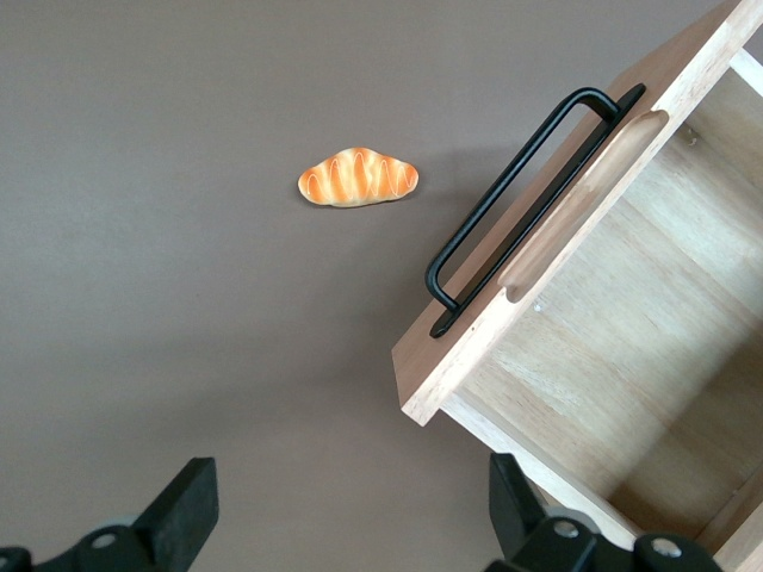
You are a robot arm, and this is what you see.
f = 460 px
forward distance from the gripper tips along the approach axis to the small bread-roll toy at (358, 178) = 38 cm
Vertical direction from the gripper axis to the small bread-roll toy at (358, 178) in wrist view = Up
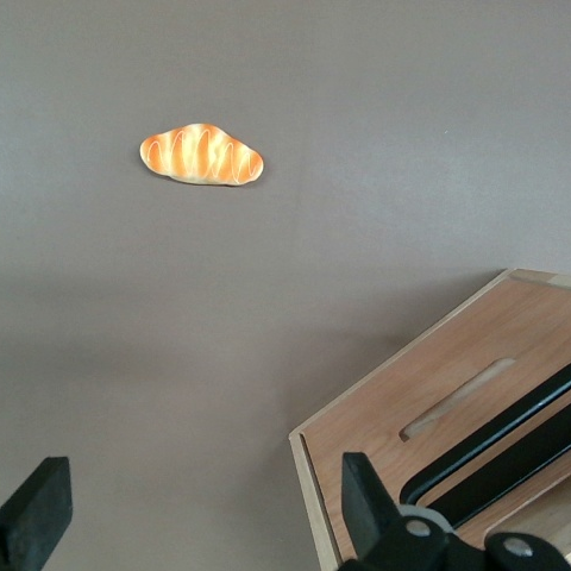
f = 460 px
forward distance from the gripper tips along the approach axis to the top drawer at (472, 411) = 20 cm
